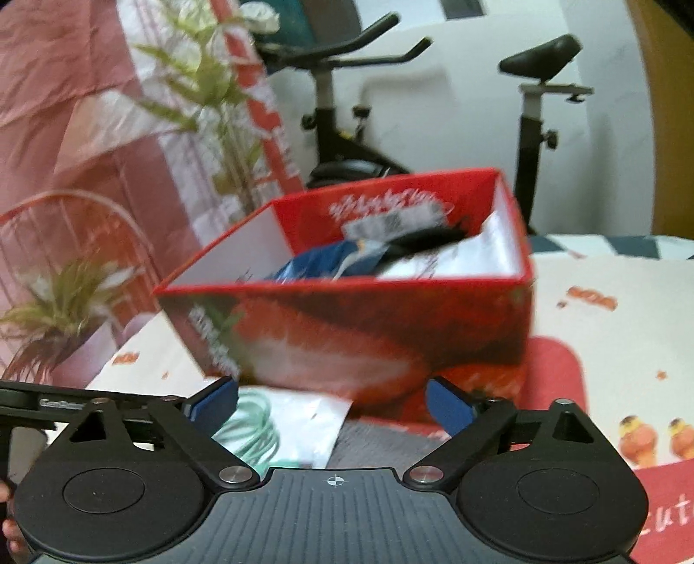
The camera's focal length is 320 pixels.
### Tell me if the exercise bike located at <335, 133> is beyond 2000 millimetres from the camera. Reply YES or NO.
NO

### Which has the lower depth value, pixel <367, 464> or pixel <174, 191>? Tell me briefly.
Between pixel <367, 464> and pixel <174, 191>, the one closer to the camera is pixel <367, 464>.

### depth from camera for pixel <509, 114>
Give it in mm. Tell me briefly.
The depth of pixel <509, 114> is 819 millimetres.

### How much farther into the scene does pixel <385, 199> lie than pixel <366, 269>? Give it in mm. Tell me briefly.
From the viewpoint, pixel <385, 199> is farther than pixel <366, 269> by approximately 83 millimetres.

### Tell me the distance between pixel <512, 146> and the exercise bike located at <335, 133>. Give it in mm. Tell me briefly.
The distance from pixel <512, 146> to the exercise bike located at <335, 133> is 600 millimetres.

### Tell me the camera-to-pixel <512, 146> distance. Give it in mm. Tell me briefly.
From where the picture was taken, pixel <512, 146> is about 881 millimetres away.

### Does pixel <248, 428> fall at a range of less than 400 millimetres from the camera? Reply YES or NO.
YES

